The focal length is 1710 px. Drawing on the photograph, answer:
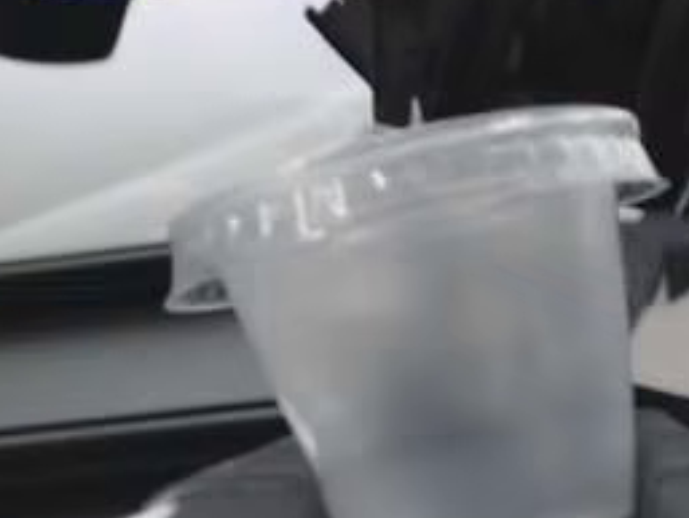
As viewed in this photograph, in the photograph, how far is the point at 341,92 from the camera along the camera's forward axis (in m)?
0.935

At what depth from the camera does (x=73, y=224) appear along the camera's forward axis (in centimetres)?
89.0

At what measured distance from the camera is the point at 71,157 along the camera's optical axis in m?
0.895

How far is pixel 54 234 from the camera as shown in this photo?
0.884 metres

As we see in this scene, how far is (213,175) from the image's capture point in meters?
0.920

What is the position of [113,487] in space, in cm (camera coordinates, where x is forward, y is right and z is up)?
(57.9, -7.7, -7.7)

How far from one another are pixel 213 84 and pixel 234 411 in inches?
13.95

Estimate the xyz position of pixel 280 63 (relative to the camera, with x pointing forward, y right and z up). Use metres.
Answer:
(0.916, -0.033, 0.103)

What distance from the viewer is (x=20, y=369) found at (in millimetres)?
695

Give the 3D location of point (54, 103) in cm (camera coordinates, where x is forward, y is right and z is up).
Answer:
(88.3, -14.4, 7.8)

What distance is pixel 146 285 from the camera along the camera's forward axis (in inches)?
29.41

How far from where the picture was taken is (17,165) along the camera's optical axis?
887 millimetres

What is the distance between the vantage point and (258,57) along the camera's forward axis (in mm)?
911
